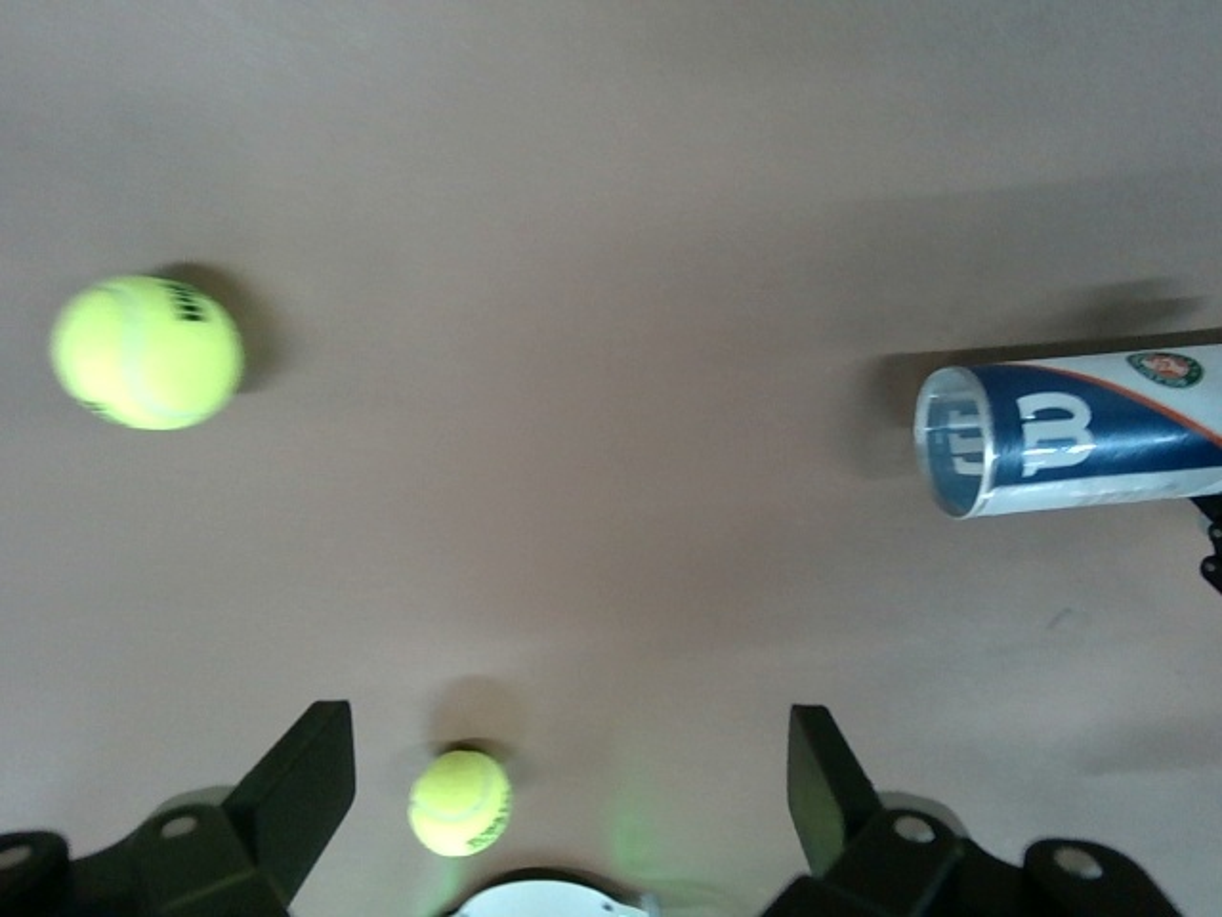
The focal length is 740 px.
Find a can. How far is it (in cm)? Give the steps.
Location: (1100, 428)
Endpoints: (1065, 358), (1078, 505)
Size in the image = √((1078 - 1065)² + (505 - 358)²) = 148 px
True size ≈ 6.9 cm
Distance from the camera = focal length × true size / size in the image = 740 × 6.9 / 148 = 34.5 cm
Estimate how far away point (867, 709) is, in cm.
52.7
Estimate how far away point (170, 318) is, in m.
0.31
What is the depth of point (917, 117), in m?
0.32
